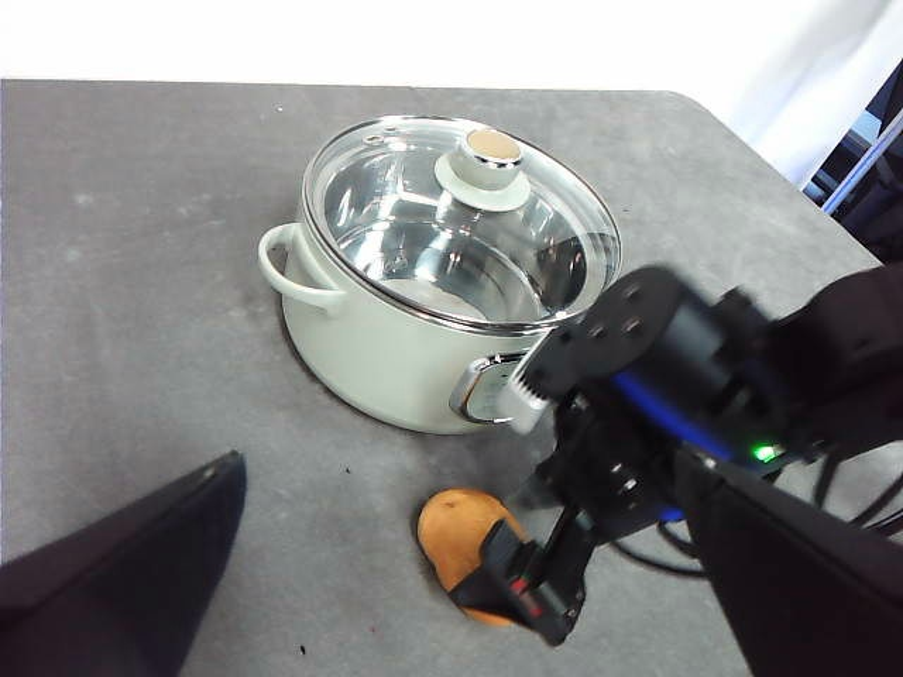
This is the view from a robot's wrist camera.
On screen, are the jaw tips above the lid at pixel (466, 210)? No.
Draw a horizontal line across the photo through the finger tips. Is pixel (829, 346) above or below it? Above.
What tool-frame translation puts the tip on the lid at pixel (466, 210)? Right 0.3 cm, up 0.0 cm and forward 33.1 cm.
